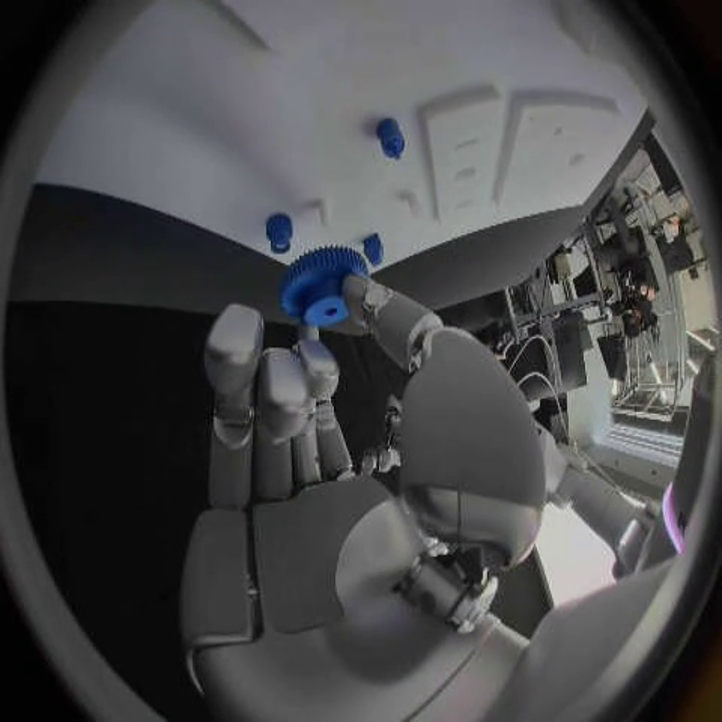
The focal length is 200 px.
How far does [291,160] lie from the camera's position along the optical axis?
97mm

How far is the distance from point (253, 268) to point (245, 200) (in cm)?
9.1

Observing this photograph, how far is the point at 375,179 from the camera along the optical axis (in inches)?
5.00

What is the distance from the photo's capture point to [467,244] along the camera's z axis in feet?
0.811

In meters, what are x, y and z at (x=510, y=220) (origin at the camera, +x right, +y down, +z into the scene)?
(0.195, -0.140, 0.188)

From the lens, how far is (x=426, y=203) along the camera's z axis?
0.519 feet

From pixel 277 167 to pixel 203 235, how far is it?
80 mm

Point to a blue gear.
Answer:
[319,282]

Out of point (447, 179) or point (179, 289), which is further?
point (179, 289)

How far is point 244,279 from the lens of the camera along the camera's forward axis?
21.0cm

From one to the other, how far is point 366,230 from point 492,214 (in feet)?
0.480

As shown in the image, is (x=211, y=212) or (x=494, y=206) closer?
(x=211, y=212)

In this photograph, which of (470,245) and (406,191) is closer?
(406,191)

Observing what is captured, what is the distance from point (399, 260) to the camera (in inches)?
10.25

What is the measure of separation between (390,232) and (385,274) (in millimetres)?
109

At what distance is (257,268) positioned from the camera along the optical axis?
199mm

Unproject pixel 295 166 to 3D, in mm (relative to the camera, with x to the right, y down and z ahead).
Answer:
(-38, -97, 102)

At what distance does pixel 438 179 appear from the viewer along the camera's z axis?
0.407ft
